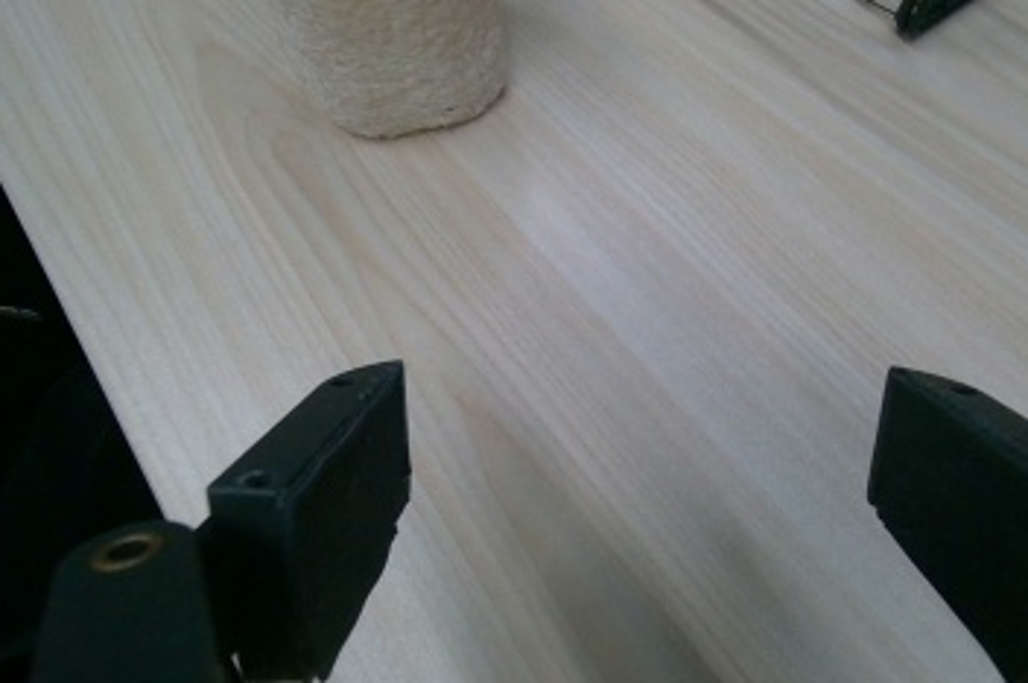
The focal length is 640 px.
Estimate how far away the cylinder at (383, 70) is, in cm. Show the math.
Physical span ≈ 5.9 cm
Edge pixels: (293, 70), (506, 70)
Span in the image = 506 - 293 = 213 px
Distance = focal length · physical span / span in the image = 640 · 5.9 / 213 = 17.7 cm
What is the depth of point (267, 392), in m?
0.153
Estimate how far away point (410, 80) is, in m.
0.169
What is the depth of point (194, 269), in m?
0.168
